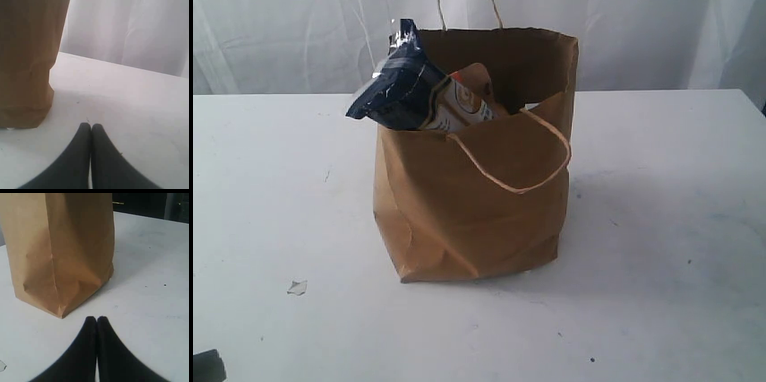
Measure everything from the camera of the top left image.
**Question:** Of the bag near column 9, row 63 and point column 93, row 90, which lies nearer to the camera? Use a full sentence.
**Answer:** Of the bag near column 9, row 63 and point column 93, row 90, the lower depth value goes to the bag near column 9, row 63.

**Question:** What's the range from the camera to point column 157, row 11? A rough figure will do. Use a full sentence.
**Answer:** The distance from the camera to point column 157, row 11 is 27 in.

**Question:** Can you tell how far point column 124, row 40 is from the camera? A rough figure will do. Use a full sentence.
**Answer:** Point column 124, row 40 appears at a camera distance of 30 in.

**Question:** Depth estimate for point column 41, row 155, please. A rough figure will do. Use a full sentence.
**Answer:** The camera is separated from point column 41, row 155 by 13 in.

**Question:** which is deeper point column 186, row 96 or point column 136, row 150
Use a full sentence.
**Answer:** Ranking point column 186, row 96 and point column 136, row 150 by depth, the farther comes out as point column 186, row 96.

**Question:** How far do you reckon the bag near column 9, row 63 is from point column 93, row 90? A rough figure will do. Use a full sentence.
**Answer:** Between the bag near column 9, row 63 and point column 93, row 90, the distance is 12 in.

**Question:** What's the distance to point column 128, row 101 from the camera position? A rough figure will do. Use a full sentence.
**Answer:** Point column 128, row 101 appears at a camera distance of 21 in.

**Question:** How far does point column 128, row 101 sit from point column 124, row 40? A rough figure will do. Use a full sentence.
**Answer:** Taking depth into account, point column 124, row 40 and point column 128, row 101 are 13 in apart.

